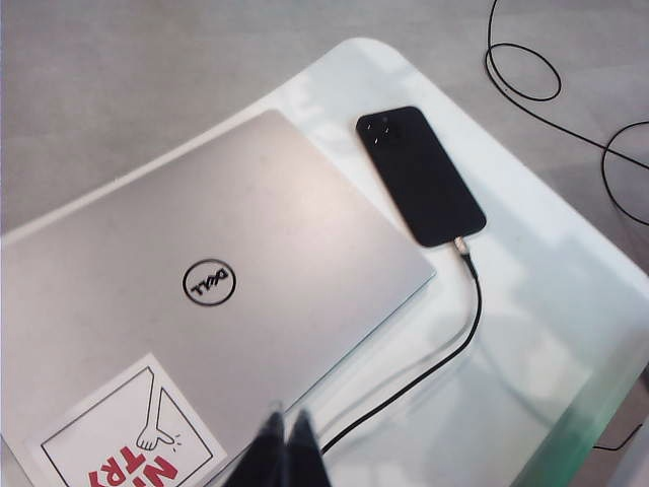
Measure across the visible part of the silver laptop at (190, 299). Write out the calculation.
Actual size ≈ 22.2 cm
Endpoints: (131, 183), (255, 427)
Size in the image = √((255 − 131)² + (427 − 183)²) = 274 px
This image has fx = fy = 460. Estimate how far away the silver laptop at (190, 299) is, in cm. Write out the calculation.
Depth = focal length × actual size ÷ size in the image = 460 × 22.2 ÷ 274 = 37.3 cm
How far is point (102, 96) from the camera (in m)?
1.267
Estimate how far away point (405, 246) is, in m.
0.416
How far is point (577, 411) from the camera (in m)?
0.397
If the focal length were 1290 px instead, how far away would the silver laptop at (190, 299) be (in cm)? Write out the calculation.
Depth = focal length × actual size ÷ size in the image = 1290 × 22.2 ÷ 274 = 104.5 cm
